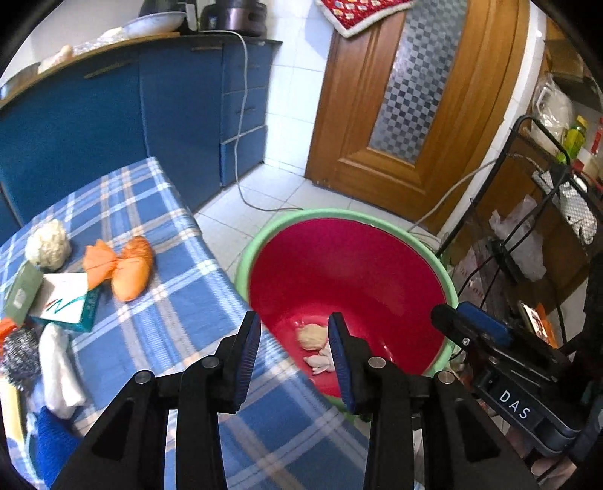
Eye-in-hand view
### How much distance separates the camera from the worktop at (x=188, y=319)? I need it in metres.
Somewhere near 0.158 m.

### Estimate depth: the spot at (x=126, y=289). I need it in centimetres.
Around 14.7 cm.

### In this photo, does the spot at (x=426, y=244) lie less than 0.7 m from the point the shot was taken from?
nope

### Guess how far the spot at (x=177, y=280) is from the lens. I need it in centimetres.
The camera is 17.7 cm from the spot at (x=177, y=280).

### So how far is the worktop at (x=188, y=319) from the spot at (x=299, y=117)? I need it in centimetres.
Looks like 123.2 cm.

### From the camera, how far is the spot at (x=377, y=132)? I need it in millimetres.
Close to 951 mm.

